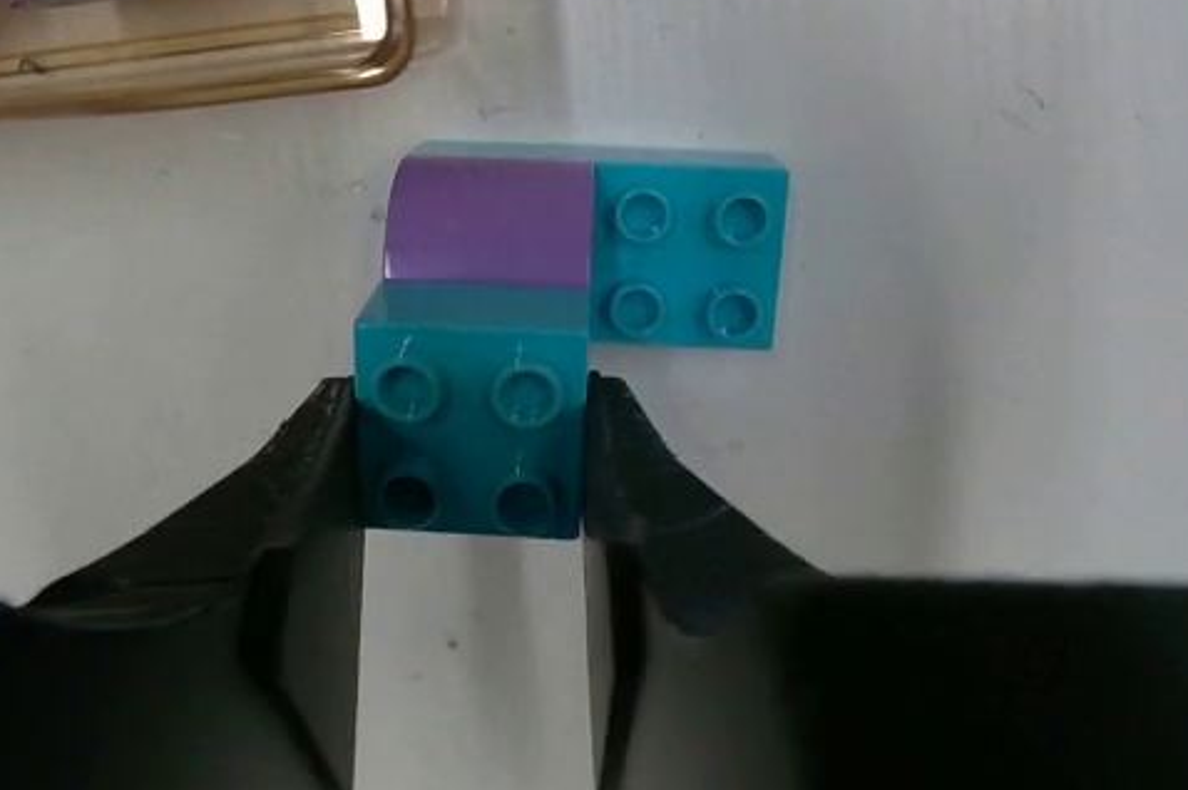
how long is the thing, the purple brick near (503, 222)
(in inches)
around 1.2 in

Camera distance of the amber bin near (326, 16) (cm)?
around 17.5 cm

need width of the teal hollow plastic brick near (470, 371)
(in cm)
around 2.9 cm

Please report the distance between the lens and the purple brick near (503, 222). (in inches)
around 5.9 in

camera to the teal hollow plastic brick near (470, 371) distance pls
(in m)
around 0.129 m

